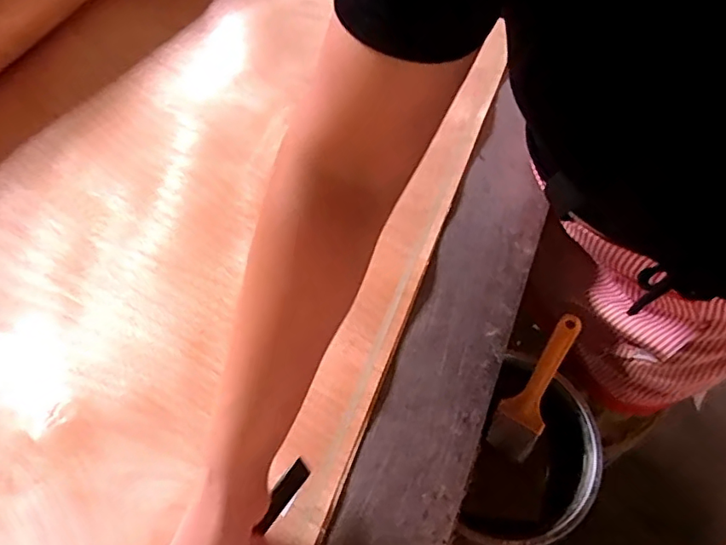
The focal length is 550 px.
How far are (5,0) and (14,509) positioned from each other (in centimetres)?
52.3

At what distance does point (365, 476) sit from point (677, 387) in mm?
387

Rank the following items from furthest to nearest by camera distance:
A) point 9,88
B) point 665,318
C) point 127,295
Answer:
point 9,88 → point 665,318 → point 127,295

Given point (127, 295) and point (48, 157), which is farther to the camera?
point (48, 157)

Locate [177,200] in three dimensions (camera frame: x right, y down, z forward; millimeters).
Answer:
(-193, -75, 568)

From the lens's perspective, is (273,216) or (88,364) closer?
(273,216)

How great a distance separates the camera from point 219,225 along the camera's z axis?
0.552 meters

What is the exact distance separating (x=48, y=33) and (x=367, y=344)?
53.9cm

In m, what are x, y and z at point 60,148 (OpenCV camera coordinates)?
(-0.325, -0.133, 0.585)

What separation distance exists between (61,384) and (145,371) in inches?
2.71

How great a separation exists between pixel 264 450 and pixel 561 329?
1.208ft

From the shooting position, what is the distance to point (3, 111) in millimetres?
637

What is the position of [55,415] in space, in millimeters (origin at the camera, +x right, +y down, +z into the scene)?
(-252, 118, 449)

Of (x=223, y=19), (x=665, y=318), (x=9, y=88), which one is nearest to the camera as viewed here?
(x=665, y=318)

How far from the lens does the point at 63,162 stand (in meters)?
0.578

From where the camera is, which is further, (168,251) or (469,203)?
(469,203)

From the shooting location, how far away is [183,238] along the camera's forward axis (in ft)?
1.783

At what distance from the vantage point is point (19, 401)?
45.3 centimetres

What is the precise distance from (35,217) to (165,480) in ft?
0.980

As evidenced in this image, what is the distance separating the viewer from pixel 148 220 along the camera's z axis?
554 millimetres

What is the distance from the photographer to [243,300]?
0.308 m

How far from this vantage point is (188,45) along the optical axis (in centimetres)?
68.4

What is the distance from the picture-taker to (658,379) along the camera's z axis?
612mm
